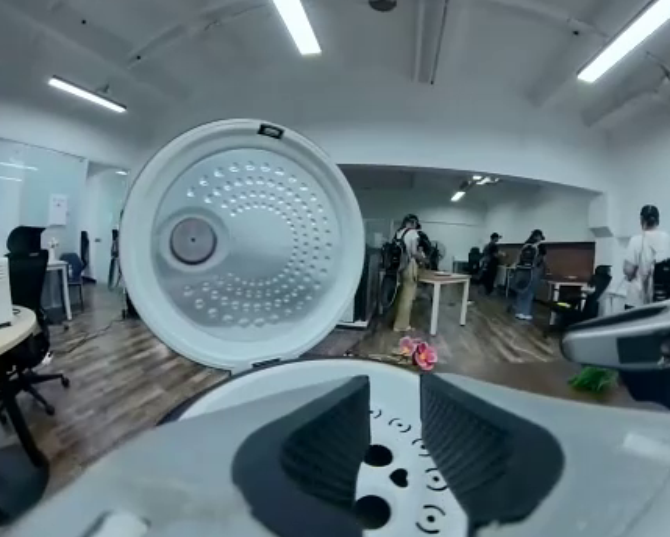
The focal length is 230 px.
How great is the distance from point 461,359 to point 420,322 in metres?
1.186

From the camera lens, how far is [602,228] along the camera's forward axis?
1.902 meters

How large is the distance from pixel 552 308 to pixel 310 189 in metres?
3.589

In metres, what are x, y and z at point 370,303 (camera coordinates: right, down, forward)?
(0.487, 0.492, 3.225)

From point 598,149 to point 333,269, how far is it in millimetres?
4188

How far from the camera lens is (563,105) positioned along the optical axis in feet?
6.025

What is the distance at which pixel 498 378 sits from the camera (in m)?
0.513

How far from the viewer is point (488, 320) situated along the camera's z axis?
10.160 feet

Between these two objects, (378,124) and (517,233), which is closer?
(378,124)

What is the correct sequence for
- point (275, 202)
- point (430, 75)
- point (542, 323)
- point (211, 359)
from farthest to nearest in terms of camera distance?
point (542, 323), point (430, 75), point (275, 202), point (211, 359)

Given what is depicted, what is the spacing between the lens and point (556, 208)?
3087 millimetres

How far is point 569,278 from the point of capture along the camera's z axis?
2.572 metres

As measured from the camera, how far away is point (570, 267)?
2731mm

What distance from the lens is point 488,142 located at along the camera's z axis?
7.542 feet

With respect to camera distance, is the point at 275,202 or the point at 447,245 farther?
the point at 447,245

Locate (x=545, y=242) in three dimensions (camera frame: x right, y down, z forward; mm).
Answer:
(4075, -490, 3442)

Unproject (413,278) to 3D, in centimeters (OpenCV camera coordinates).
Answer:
(94.4, 13.1, 276.0)

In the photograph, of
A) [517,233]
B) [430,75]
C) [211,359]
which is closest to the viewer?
[211,359]

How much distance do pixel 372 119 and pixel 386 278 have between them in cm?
206.6

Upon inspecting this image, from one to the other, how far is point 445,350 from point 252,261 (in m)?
2.498

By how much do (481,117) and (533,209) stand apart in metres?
2.938

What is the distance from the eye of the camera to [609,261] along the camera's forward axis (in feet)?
6.155
